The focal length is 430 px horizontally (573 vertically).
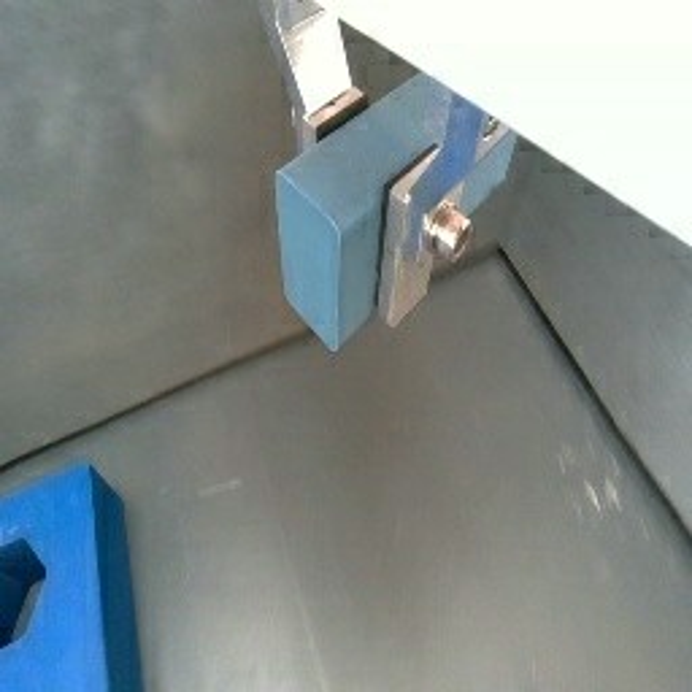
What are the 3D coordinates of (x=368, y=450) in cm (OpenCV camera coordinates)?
(2.3, 5.5, 30.8)

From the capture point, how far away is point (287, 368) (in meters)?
0.336

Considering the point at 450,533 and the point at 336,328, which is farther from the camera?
the point at 450,533

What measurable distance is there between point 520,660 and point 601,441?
5.52 inches

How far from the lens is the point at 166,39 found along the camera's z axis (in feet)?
0.912

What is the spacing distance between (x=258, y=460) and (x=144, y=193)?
160mm

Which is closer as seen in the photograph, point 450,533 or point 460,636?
point 460,636

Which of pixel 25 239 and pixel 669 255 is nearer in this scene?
pixel 25 239

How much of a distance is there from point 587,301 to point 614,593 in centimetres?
16.2

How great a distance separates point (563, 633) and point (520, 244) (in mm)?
235

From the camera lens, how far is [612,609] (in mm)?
266

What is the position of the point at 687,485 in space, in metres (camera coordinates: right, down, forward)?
(0.236, 0.069, 0.283)

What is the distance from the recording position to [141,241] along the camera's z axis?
294mm

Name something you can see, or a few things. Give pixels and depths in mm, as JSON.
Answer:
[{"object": "board", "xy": [55, 582], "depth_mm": 217}]

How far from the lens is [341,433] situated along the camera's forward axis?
1.028 feet

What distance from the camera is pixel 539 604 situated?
0.266 meters

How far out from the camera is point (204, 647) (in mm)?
251

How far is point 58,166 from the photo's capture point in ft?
0.889
